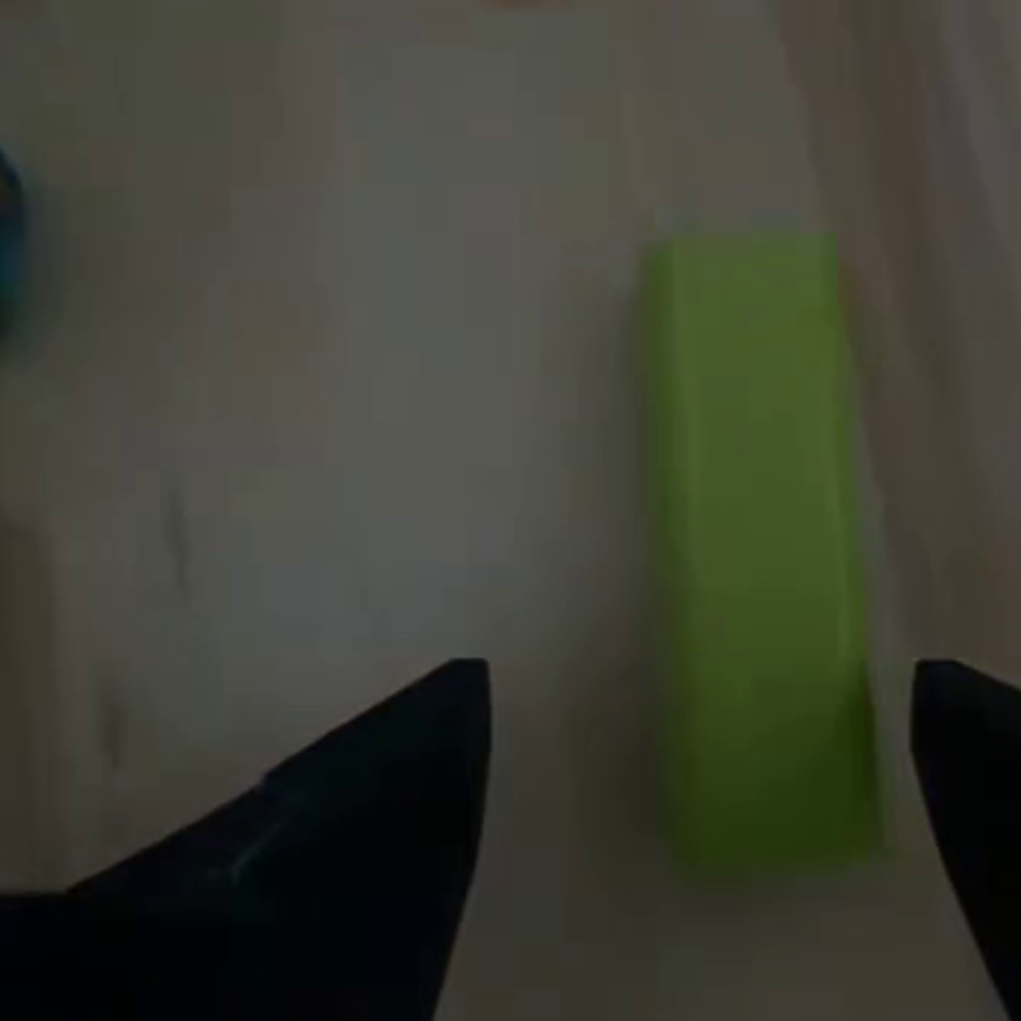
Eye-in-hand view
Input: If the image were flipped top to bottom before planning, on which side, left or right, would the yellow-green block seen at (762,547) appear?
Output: right
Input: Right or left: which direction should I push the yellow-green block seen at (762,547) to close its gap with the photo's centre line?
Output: left
